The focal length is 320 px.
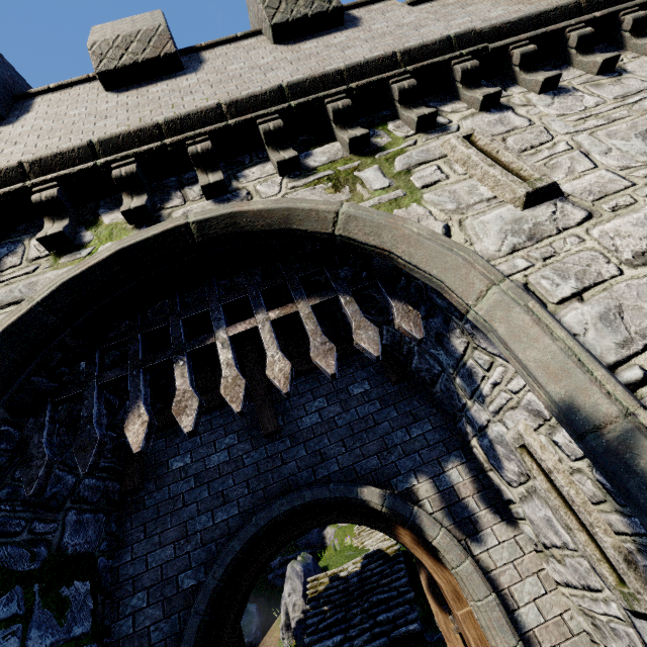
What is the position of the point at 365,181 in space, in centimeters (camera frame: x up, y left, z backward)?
(176, -52, -400)

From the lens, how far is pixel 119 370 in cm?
361

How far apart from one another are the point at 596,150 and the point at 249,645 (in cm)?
2195

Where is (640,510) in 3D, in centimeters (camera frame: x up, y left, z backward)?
(-109, -185, -189)

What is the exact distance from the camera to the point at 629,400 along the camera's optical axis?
2004mm

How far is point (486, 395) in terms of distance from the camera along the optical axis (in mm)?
3551

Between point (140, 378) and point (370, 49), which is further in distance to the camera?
point (370, 49)

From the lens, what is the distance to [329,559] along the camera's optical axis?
54.2ft

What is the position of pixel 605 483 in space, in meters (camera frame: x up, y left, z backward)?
(-1.18, -2.07, -2.38)

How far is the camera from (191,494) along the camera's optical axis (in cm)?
459

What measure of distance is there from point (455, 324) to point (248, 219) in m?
2.53

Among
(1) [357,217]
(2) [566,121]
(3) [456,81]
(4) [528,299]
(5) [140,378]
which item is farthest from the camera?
(3) [456,81]

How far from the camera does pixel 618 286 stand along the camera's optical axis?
2732 millimetres

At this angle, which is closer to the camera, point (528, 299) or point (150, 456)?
point (528, 299)

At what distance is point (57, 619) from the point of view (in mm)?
3303

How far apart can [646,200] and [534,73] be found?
297 cm

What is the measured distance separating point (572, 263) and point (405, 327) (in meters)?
1.58

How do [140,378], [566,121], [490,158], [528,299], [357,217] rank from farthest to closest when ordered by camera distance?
[566,121]
[490,158]
[140,378]
[357,217]
[528,299]

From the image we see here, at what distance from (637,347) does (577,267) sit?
2.72 ft

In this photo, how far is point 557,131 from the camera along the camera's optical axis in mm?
4094

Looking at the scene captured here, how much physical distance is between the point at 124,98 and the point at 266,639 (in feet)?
69.8

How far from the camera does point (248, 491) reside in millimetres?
4527
